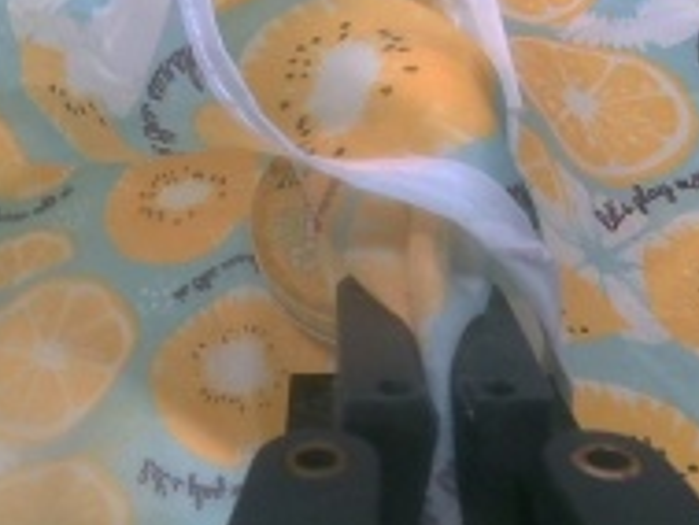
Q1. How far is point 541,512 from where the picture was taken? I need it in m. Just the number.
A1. 0.072

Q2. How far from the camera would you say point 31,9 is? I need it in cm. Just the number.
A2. 16.9

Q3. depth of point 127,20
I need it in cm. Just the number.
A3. 16.5

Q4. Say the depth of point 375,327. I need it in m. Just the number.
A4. 0.105

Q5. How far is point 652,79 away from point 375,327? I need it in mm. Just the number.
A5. 164

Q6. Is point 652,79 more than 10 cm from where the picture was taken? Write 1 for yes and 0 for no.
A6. 1

